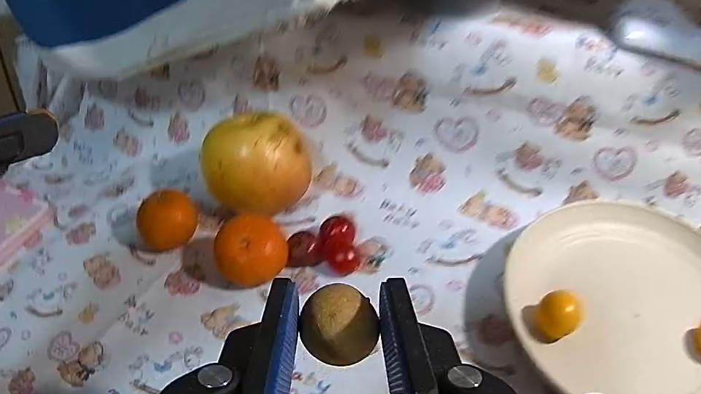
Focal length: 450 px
### Under the convention that brightness falls off with distance from the lens in a depth image, which object shows up more dimly, the small yellow fruit at pixel column 557, row 316 or the small brown round fruit at pixel column 339, row 320?
the small yellow fruit

### Tap the small brown round fruit at pixel column 339, row 320 on its side nearest the small yellow fruit at pixel column 557, row 316. Does it scoot left or right as the camera sees it?
left

### If a line-scan sensor read this frame column by column starting from the right edge, which would it capture first, the small yellow fruit at pixel column 557, row 316 or the small brown round fruit at pixel column 339, row 320?
the small yellow fruit

### If you ran a tape measure from the lens to each object, which of the small yellow fruit at pixel column 557, row 316 or the small brown round fruit at pixel column 339, row 320 would give the smaller reading?
the small brown round fruit

